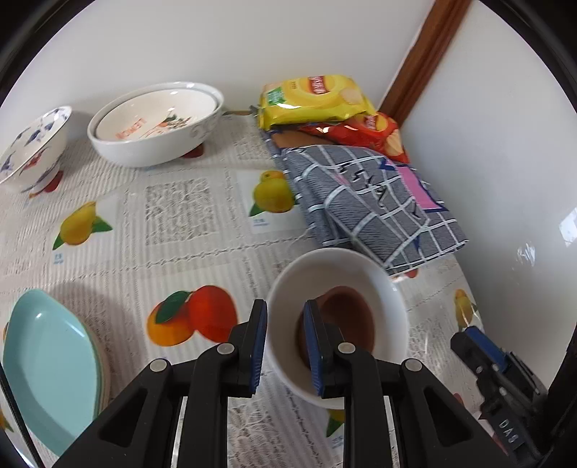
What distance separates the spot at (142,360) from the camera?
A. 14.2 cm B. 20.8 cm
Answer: A. 14.2 cm
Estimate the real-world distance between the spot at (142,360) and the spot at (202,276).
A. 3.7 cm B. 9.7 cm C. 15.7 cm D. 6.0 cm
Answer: B. 9.7 cm
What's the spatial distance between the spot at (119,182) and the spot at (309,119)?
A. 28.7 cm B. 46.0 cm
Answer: A. 28.7 cm
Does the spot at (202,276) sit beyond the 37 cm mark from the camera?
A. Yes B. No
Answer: B. No
